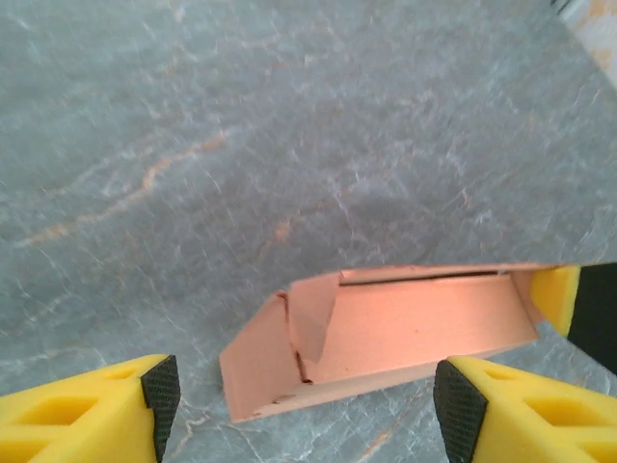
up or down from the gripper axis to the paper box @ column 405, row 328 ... Down.
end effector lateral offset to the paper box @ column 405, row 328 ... Right: 41 mm.
